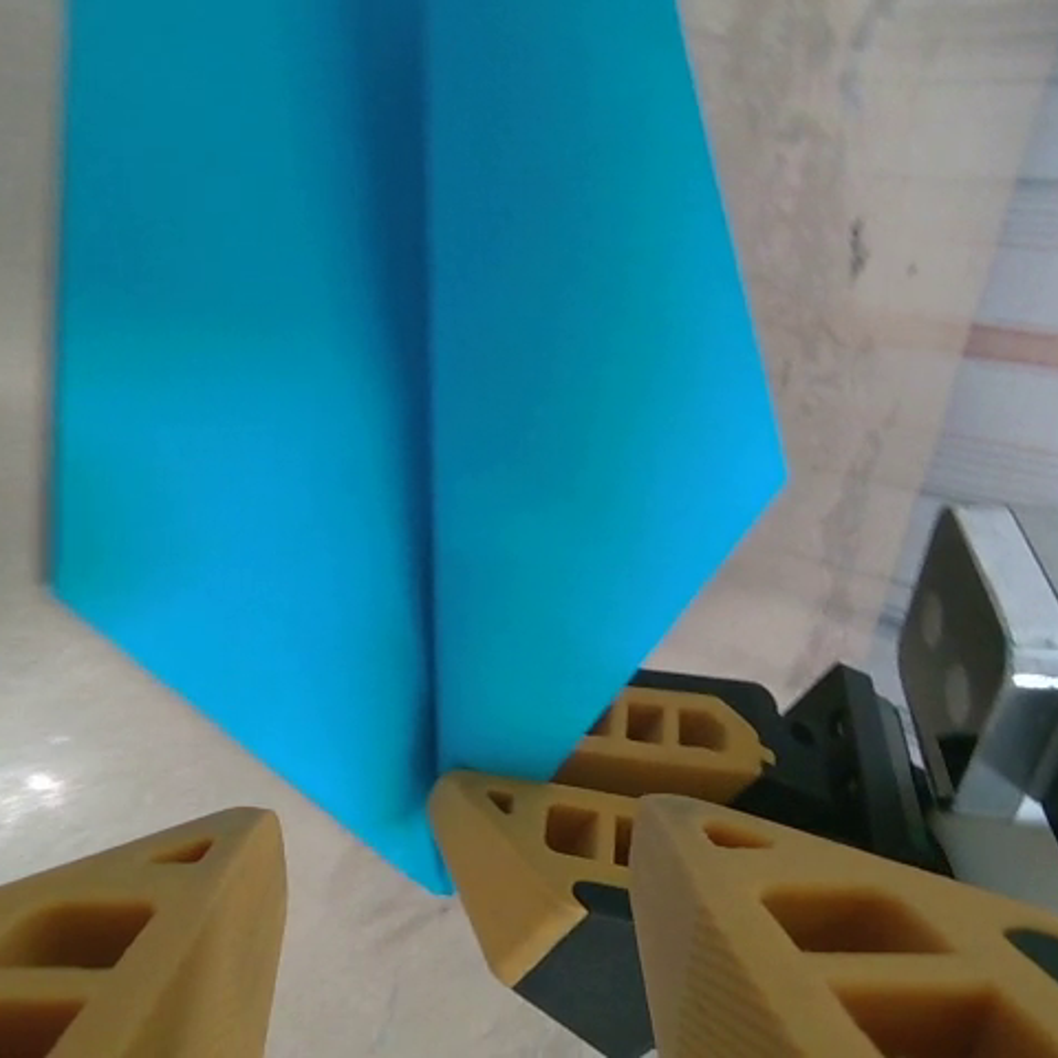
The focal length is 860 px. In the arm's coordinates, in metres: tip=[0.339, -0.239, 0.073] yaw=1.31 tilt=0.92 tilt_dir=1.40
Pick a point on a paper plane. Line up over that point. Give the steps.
Paper plane: pixel (408, 395)
Going straight down, the gripper lands at: (148, 668)
Offset right in the image ≈ 0.054 m
Offset up in the image ≈ 0.031 m
Image right, in the arm's axes = (cos(yaw), sin(yaw)) = (cos(1.31), sin(1.31)) = (0.258, 0.966)
Image up, in the arm's axes = (-sin(yaw), cos(yaw)) = (-0.966, 0.258)
Move = offset right · image right + offset up · image up = 0.054 · (0.258, 0.966) + 0.031 · (-0.966, 0.258) = (-0.016, 0.060) m
New position = tip + move = (0.339, -0.239) + (-0.016, 0.060) = (0.323, -0.179) m
Distance to move = √((-0.016)² + 0.060²) = 0.062 m
Lined up already (within 0.02 m)? 0.062 ≥ 0.02, so no
